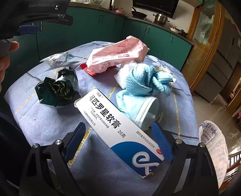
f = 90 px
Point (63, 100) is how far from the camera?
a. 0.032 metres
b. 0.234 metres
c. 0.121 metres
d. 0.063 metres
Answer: c
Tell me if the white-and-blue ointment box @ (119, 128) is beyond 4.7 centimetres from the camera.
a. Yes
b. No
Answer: a
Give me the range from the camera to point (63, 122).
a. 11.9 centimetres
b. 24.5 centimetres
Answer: a
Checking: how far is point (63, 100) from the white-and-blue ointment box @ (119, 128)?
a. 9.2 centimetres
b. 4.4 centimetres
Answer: a
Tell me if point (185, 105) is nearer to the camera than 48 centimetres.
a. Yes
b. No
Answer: a
